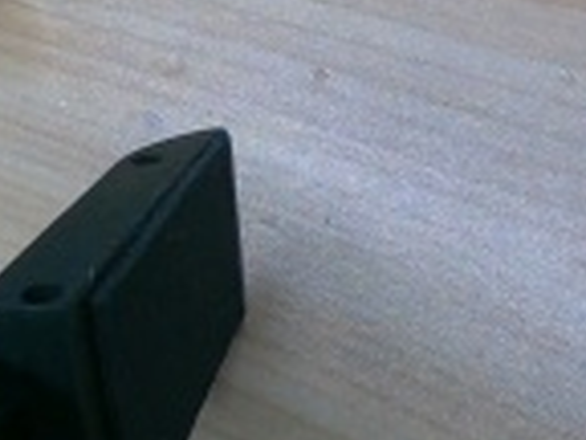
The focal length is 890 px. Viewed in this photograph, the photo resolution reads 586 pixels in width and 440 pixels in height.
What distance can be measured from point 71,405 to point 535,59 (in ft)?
0.252

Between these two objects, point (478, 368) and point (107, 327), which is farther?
point (478, 368)

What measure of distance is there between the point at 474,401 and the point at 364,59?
0.159ft

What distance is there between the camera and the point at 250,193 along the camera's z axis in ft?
0.376

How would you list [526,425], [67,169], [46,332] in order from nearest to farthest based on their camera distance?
[46,332] < [526,425] < [67,169]

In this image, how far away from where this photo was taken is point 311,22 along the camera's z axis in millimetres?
124

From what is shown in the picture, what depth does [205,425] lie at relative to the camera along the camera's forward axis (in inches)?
4.05

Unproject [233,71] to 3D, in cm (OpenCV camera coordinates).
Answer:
(-0.8, -2.0, 12.3)

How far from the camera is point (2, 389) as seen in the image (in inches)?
2.61

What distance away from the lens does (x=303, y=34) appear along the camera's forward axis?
4.85 inches

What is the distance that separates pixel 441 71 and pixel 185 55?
3.5cm

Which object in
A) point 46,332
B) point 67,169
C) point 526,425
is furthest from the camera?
point 67,169

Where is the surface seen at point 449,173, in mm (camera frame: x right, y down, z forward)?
(20, -6, 111)

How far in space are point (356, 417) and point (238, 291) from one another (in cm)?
2.0

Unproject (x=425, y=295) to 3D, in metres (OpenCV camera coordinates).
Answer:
(0.016, 0.009, 0.104)

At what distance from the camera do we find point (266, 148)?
0.117 meters

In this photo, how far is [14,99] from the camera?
12.6cm

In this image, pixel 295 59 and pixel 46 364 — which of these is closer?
pixel 46 364

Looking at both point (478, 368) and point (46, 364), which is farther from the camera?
point (478, 368)

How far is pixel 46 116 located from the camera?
0.124m

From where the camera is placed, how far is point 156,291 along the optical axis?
7.5 cm

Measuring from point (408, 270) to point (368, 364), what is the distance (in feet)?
0.040
